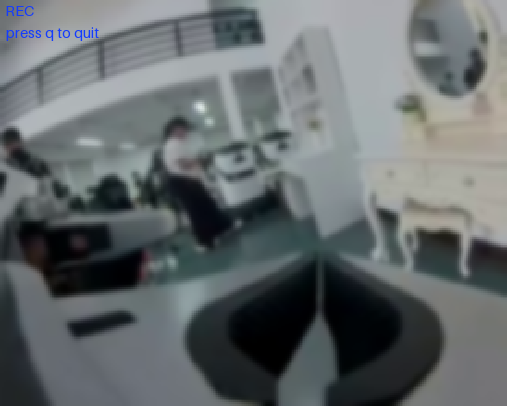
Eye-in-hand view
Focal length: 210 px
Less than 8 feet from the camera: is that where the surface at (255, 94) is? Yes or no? no
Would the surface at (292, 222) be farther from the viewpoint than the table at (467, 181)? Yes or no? yes
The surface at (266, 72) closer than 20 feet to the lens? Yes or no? yes
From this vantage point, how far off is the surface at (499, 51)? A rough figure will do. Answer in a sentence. The surface at (499, 51) has a depth from the camera of 1 foot.
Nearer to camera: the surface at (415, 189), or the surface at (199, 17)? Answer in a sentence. Between the surface at (415, 189) and the surface at (199, 17), the one closer to the camera is the surface at (415, 189).
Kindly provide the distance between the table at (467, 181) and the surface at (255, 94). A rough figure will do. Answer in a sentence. distance from the table at (467, 181) to the surface at (255, 94) is roughly 14 feet
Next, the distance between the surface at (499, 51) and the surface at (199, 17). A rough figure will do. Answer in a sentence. In the real scene, the surface at (499, 51) and the surface at (199, 17) are separated by 15 feet, point to point.
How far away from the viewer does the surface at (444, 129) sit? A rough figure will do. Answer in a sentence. The surface at (444, 129) has a depth from the camera of 2 feet.
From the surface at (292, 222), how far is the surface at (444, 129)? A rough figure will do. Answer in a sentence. From the surface at (292, 222) to the surface at (444, 129) it is 6 feet.
